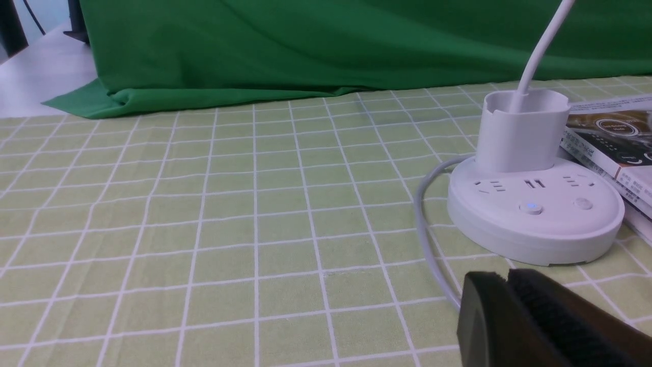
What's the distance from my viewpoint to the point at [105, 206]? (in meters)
0.419
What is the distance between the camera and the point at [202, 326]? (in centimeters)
30.1
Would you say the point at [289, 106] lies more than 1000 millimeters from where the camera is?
no
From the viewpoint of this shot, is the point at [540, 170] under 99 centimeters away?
yes
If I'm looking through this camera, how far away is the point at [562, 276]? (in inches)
13.1
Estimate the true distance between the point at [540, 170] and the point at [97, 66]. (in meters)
0.532
